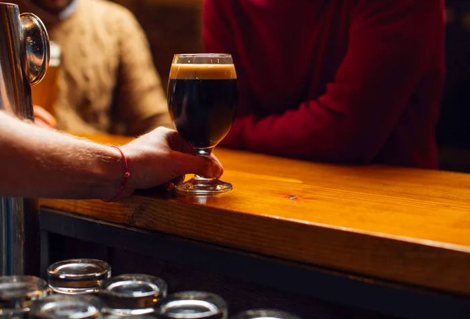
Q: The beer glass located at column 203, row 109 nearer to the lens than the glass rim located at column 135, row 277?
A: No.
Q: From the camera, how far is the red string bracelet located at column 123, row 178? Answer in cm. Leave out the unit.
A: 114.3
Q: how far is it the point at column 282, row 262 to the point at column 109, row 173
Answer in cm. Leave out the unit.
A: 23.1
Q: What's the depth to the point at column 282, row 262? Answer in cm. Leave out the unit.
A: 105.9
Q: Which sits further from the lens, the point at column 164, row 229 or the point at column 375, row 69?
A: point at column 375, row 69
